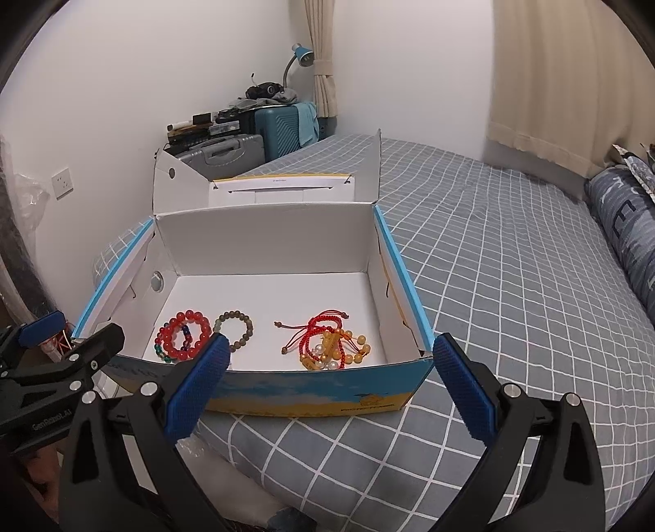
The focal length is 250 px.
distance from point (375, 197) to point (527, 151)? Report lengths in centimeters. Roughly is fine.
99 cm

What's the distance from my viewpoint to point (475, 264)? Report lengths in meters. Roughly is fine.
0.44 m

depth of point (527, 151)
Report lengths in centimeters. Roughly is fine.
78 cm

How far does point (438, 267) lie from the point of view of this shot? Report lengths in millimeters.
428 mm

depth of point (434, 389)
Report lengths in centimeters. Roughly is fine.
24 cm

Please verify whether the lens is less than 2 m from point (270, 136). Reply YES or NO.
YES

